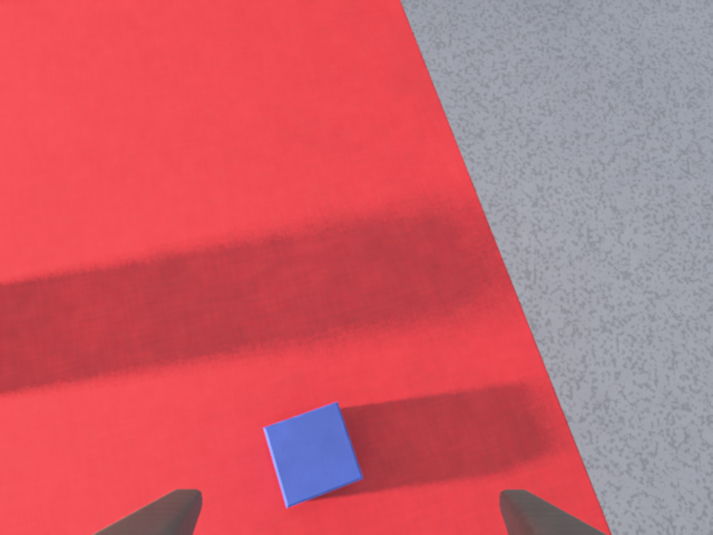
Query: Is the separation between pixel [440, 490] and the camera under 650 mm?
Result: Yes.
Query: How far is the block at [312, 454] from me, looking through this camera? Answer in millimeters.
Result: 286 mm.
Query: am i right that pixel [465, 85] is further from camera than pixel [103, 95]
Result: Yes.
